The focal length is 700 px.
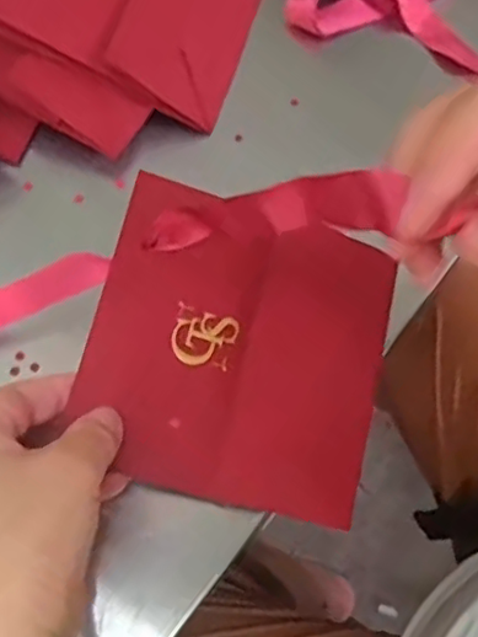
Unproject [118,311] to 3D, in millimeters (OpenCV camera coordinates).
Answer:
(-56, -3, 321)

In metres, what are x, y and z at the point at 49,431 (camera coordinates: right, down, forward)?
(-0.085, 0.051, 0.310)

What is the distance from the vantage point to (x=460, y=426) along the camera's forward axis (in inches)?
20.07

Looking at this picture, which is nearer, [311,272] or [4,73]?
[311,272]

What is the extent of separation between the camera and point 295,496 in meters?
0.322

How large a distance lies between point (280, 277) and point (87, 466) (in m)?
0.133

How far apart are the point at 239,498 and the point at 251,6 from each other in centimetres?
29.9

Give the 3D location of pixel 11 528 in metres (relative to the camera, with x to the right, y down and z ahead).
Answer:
(-0.077, 0.071, 0.233)

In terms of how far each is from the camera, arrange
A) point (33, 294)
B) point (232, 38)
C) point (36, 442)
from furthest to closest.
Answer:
point (232, 38) → point (33, 294) → point (36, 442)

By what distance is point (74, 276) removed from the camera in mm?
337

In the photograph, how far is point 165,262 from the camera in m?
0.329

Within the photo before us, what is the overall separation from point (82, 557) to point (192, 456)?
0.086 metres

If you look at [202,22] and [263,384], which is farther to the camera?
[202,22]

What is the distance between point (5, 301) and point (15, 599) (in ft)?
0.516

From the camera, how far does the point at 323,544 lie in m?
1.051

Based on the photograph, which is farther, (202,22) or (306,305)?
(202,22)

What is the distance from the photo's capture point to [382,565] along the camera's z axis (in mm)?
1052

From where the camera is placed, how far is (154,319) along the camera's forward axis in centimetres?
32.5

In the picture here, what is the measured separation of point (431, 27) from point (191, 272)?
22.8 centimetres

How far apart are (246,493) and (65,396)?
0.306ft

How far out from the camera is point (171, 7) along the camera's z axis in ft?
1.346

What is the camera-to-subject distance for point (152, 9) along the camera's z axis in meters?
0.408

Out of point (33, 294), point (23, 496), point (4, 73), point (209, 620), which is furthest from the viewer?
point (209, 620)
